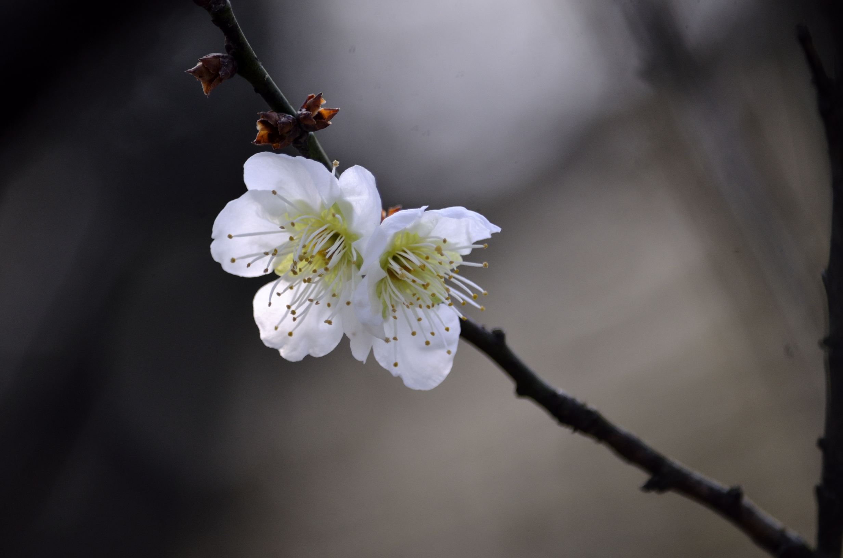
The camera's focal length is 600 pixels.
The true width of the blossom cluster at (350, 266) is 3.2 cm.
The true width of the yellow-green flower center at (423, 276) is 1.4 cm.
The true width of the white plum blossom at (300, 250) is 2.5 cm.
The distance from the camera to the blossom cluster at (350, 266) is 7.4 cm.
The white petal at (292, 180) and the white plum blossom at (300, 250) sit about 0.8 cm from each other.
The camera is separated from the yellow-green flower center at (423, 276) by 7.7 cm.
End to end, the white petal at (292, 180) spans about 1.2 cm.
